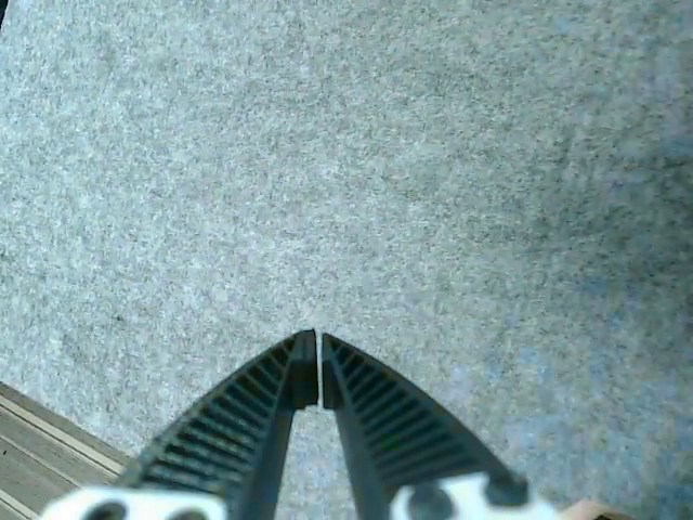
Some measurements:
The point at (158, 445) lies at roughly 3 inches from the camera.
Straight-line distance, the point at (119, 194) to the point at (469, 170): 8 inches.
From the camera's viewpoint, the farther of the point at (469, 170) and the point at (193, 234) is the point at (193, 234).
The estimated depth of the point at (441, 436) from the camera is 4 inches.
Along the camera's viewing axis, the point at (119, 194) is 12 inches out.
